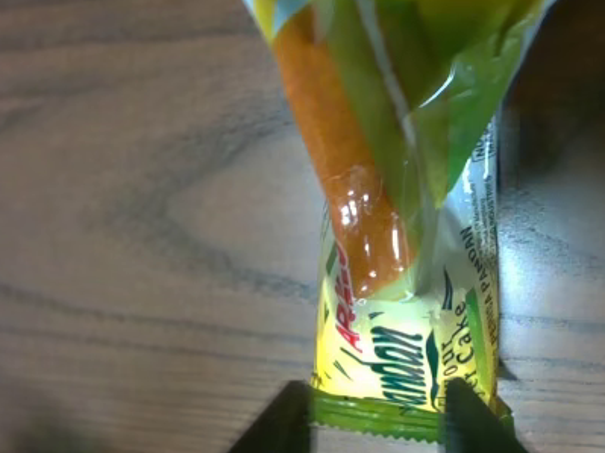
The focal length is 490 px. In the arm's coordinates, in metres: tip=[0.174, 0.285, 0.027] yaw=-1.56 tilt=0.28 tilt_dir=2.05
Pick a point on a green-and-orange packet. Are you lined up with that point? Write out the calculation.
Green-and-orange packet: pixel (399, 38)
Going straight down, the gripper lands at: (385, 363)
Error right in the picture ≈ 0.001 m
Error up in the picture ≈ 0.067 m
Picture right, in the arm's axes = (cos(yaw), sin(yaw)) = (cos(-1.56), sin(-1.56)) = (0.011, -1.000)
Picture up, in the arm's axes = (-sin(yaw), cos(yaw)) = (1.000, 0.011)
Move = error right × picture right + error up × picture up = 0.001 × (0.011, -1.000) + 0.067 × (1.000, 0.011) = (0.067, 0.000) m
Goal = tip + move = (0.174, 0.285) + (0.067, 0.000) = (0.241, 0.285) m
Length of the move = √(0.067² + 0.000²) = 0.067 m
Lined up (within 0.02 m)? 0.067 ≥ 0.02, so no
